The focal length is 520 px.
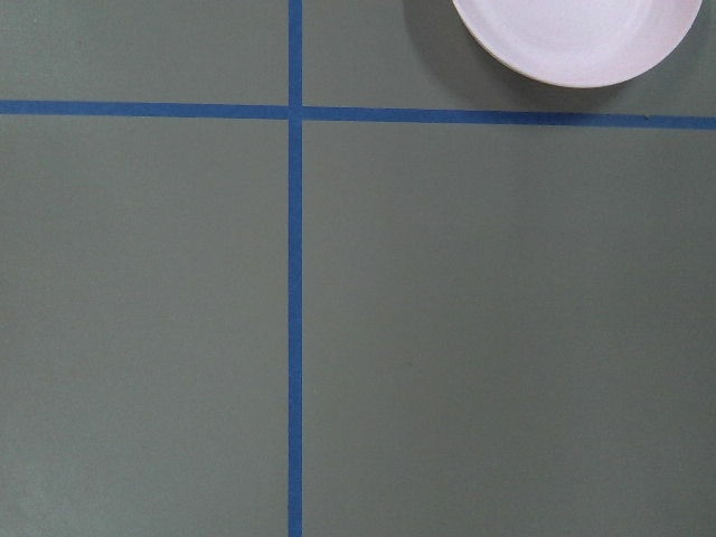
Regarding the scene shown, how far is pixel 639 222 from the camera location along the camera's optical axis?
40.1 centimetres

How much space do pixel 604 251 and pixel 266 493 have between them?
0.313 meters

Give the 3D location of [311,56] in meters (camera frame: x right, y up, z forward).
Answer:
(-0.034, 0.158, 0.382)

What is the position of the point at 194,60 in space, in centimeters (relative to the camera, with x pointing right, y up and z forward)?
(-11.9, 15.2, 37.6)

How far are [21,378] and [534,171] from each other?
40.3cm

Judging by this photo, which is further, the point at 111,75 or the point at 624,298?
the point at 624,298

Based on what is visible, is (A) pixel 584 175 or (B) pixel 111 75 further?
(A) pixel 584 175

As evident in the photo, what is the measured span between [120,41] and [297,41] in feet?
0.414

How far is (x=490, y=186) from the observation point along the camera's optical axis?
392mm

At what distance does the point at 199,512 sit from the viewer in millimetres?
376

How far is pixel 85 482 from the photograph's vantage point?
0.370m

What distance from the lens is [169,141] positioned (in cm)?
37.4

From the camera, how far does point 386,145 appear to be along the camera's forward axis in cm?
38.6

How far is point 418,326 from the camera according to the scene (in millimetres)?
388

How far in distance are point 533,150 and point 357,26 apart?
16.1 centimetres

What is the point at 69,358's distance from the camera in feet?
1.212

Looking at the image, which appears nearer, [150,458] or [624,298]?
[150,458]

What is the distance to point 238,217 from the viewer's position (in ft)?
1.241

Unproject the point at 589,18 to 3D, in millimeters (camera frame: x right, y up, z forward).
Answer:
(175, 191, 392)

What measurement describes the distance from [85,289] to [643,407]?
42.7 centimetres

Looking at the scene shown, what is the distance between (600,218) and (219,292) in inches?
11.51
